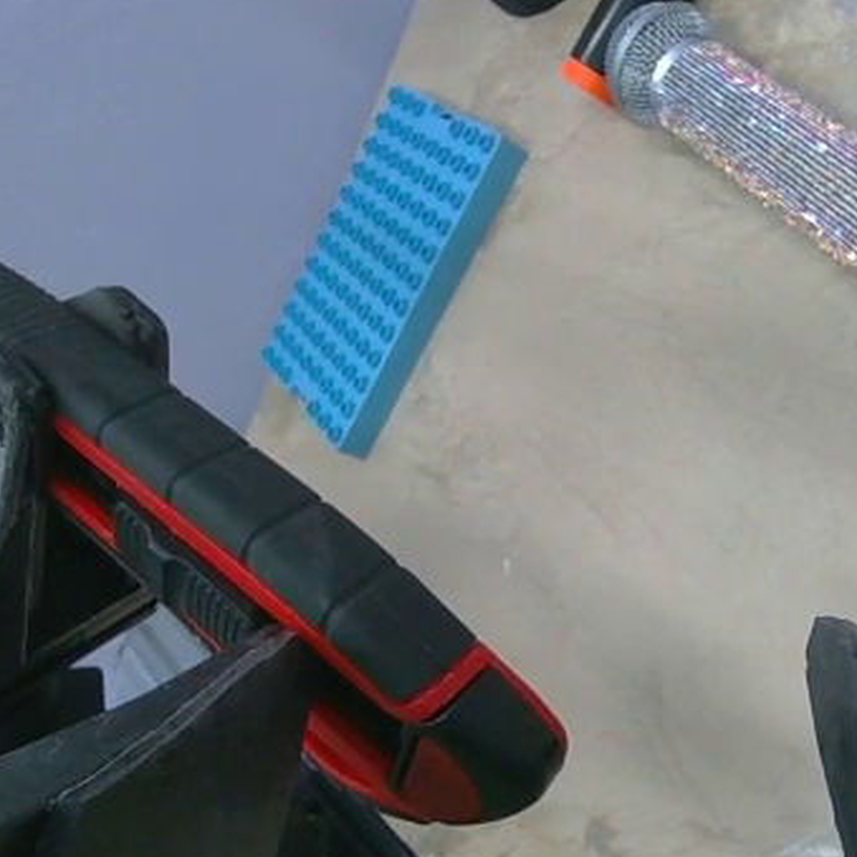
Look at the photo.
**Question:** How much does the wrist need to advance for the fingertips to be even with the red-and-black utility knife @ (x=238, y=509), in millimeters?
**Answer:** 11 mm

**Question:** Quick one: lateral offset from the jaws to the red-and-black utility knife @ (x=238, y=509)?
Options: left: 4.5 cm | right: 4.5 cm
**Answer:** left: 4.5 cm

